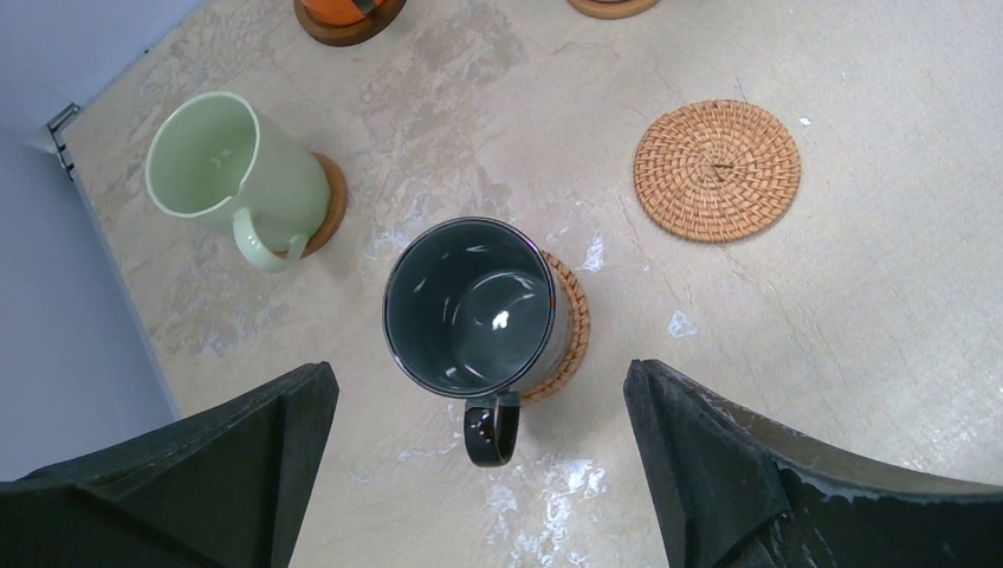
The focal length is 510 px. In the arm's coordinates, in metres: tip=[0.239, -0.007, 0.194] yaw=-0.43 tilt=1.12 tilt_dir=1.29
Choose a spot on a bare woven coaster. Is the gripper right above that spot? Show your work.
Bare woven coaster: pixel (716, 159)
Spot straight below the gripper: (579, 402)
Gap right in the picture ≈ 0.094 m
Gap up in the picture ≈ 0.150 m
Picture right, in the arm's axes = (cos(yaw), sin(yaw)) = (cos(-0.43), sin(-0.43)) = (0.909, -0.417)
Picture up, in the arm's axes = (-sin(yaw), cos(yaw)) = (0.417, 0.909)
Move = gap right × picture right + gap up × picture up = 0.094 × (0.909, -0.417) + 0.150 × (0.417, 0.909) = (0.148, 0.097) m
New position = tip + move = (0.239, -0.007) + (0.148, 0.097) = (0.387, 0.090) m
Distance to move = √(0.148² + 0.097²) = 0.177 m
Lined up (within 0.02 m)? 0.177 ≥ 0.02, so no
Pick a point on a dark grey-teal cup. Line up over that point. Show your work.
Dark grey-teal cup: pixel (474, 302)
Spot straight below the gripper: (579, 402)
Gap right in the picture ≈ -0.065 m
Gap up in the picture ≈ 0.065 m
Picture right, in the arm's axes = (cos(yaw), sin(yaw)) = (cos(-0.43), sin(-0.43)) = (0.909, -0.417)
Picture up, in the arm's axes = (-sin(yaw), cos(yaw)) = (0.417, 0.909)
Move = gap right × picture right + gap up × picture up = -0.065 × (0.909, -0.417) + 0.065 × (0.417, 0.909) = (-0.032, 0.086) m
New position = tip + move = (0.239, -0.007) + (-0.032, 0.086) = (0.207, 0.079) m
Distance to move = √((-0.032)² + 0.086²) = 0.092 m
Already lined up (within 0.02 m)? 0.092 ≥ 0.02, so no
